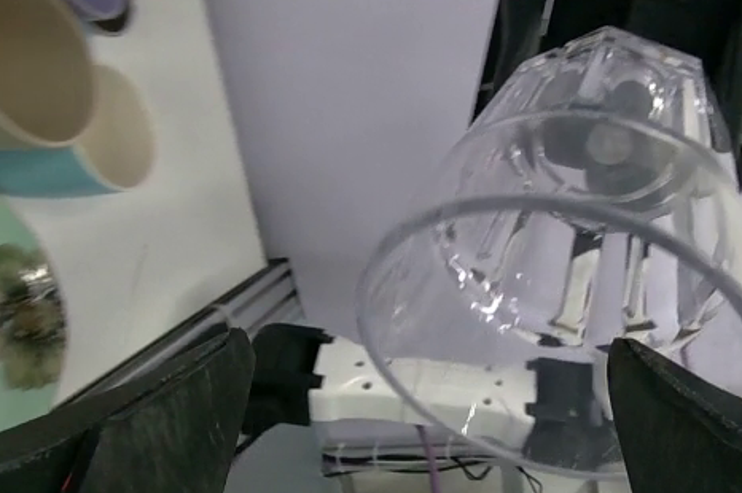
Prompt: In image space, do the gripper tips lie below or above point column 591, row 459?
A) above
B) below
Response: A

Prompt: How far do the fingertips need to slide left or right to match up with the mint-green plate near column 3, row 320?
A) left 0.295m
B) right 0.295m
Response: A

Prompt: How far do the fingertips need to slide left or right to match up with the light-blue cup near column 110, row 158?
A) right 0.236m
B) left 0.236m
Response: B

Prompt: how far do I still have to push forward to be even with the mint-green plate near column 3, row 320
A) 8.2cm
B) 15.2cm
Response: B

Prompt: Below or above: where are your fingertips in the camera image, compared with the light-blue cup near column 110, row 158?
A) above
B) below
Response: B

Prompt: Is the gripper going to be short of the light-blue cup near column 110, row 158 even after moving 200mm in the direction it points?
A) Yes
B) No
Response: A

